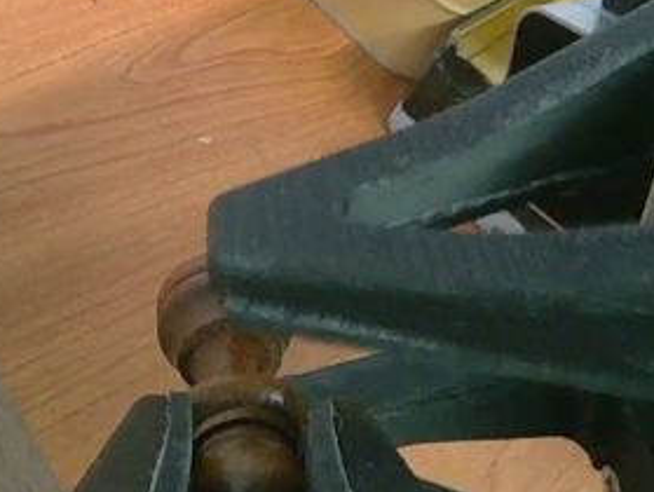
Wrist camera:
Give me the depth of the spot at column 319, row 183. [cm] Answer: I'd estimate 10.7 cm.
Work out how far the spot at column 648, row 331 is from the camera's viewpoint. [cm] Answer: 8.6 cm, roughly.
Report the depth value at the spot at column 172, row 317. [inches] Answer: About 4.4 in from the camera.
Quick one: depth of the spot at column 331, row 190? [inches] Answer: The camera is 4.2 in from the spot at column 331, row 190.
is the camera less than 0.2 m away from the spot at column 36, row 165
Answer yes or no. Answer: no
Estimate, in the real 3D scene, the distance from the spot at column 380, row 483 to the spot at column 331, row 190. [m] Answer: ~0.040 m
